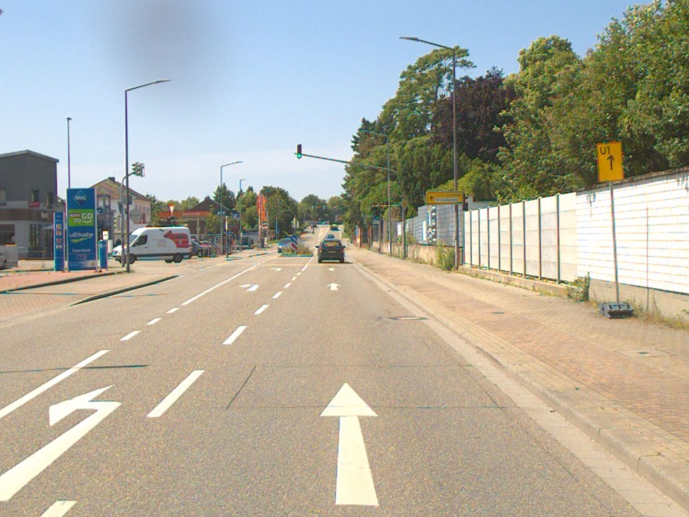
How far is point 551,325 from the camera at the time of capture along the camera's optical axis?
53.5 ft

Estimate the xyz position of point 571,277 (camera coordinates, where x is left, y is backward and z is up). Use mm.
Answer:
(-5200, -23513, -420)

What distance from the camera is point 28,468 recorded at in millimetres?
6876

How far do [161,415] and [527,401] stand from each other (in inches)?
135

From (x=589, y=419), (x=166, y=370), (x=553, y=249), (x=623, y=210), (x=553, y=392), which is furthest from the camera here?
(x=553, y=249)

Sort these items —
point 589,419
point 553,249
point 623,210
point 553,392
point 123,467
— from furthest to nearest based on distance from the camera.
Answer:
point 553,249 > point 623,210 > point 553,392 > point 589,419 > point 123,467

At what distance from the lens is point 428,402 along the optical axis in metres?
9.60

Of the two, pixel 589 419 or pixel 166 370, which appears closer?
pixel 589 419

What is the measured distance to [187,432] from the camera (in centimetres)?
810

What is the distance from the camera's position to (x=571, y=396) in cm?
930

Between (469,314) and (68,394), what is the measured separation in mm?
10202

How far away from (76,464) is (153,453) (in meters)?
0.56

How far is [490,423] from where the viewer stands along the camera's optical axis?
852cm

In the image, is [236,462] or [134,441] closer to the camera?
[236,462]

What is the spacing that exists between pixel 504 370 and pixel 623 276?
25.5 feet

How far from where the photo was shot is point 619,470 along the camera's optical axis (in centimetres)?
689

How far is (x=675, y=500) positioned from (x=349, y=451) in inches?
90.2

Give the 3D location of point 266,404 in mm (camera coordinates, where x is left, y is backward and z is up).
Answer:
(718, -9472, -1276)

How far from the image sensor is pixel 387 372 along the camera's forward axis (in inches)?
459

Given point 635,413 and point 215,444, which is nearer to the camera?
point 215,444

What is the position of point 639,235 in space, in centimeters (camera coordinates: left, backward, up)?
(-516, -1789, 38)

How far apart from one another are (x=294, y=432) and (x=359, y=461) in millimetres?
1191

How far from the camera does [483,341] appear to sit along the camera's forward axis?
47.0 ft
